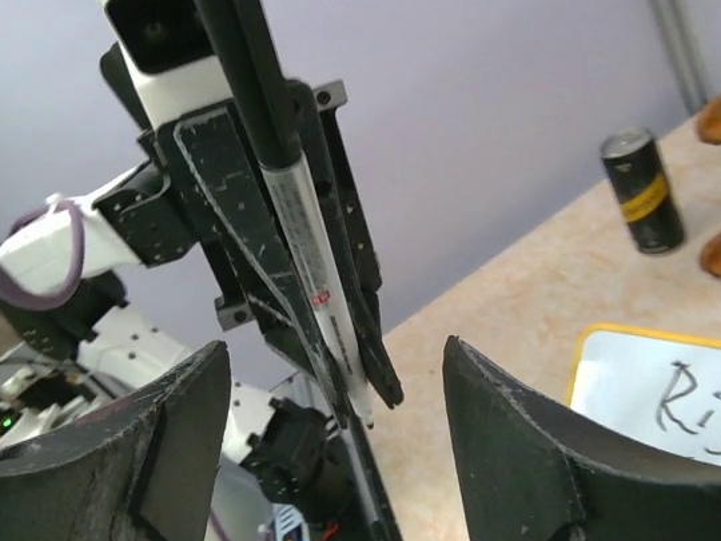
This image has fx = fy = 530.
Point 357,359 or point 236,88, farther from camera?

Point 357,359

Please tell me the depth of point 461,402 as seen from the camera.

5.0 inches

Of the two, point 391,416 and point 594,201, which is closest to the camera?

Point 391,416

